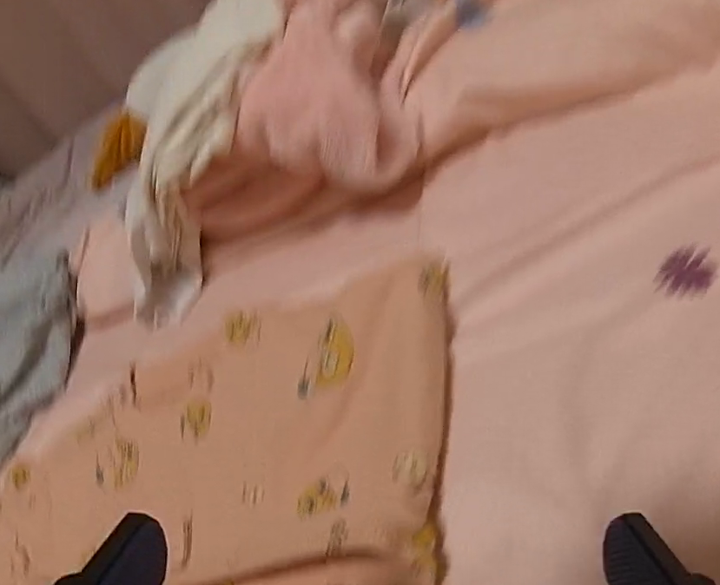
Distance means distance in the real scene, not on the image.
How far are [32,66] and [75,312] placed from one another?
3.525 feet

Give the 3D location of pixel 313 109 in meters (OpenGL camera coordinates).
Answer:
(-0.027, 0.104, -0.290)

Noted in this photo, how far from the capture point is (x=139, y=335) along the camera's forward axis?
0.445 meters

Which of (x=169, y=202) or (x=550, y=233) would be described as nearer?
(x=550, y=233)

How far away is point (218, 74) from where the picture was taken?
31.1cm

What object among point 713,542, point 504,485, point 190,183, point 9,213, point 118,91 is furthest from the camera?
point 118,91

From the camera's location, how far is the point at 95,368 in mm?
462

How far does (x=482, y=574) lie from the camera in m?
0.156

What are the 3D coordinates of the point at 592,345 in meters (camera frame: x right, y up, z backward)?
(0.091, -0.019, -0.194)

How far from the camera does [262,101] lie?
293 millimetres

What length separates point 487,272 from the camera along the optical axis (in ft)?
0.832

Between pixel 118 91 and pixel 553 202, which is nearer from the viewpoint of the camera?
pixel 553 202

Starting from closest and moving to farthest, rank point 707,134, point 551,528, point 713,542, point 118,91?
point 713,542
point 551,528
point 707,134
point 118,91

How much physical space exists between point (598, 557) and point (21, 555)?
0.413m

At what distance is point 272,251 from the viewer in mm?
400

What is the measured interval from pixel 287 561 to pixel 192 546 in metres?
0.066

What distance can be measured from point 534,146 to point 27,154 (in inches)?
60.19

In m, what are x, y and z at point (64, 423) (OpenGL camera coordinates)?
(-0.272, -0.111, -0.424)

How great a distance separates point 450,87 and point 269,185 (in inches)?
5.42

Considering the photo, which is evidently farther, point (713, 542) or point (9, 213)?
point (9, 213)

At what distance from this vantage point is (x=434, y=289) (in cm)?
25.3

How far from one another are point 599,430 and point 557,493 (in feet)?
0.089

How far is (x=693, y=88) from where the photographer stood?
0.862ft
